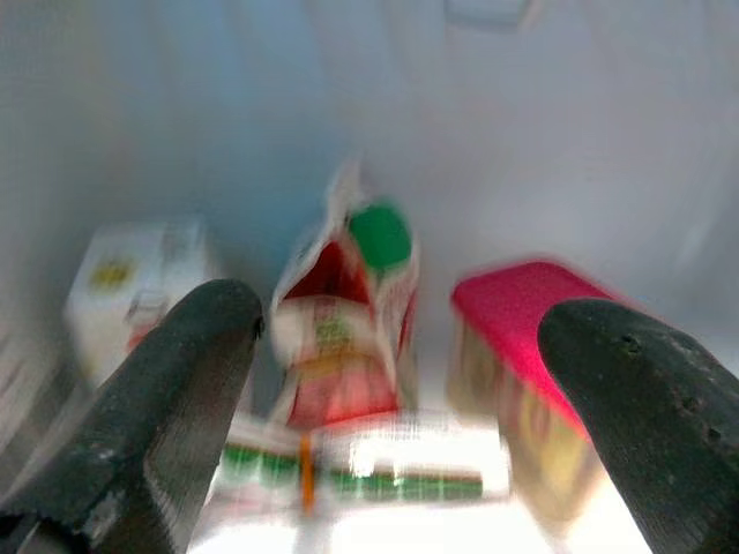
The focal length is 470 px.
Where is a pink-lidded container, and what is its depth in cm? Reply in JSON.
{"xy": [499, 377], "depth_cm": 15.8}
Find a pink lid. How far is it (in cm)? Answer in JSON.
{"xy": [504, 302], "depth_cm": 17.7}
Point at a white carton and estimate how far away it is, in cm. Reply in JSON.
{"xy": [140, 266], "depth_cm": 15.6}
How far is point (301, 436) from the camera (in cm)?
16.2
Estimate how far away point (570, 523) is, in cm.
15.7
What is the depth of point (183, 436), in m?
0.064
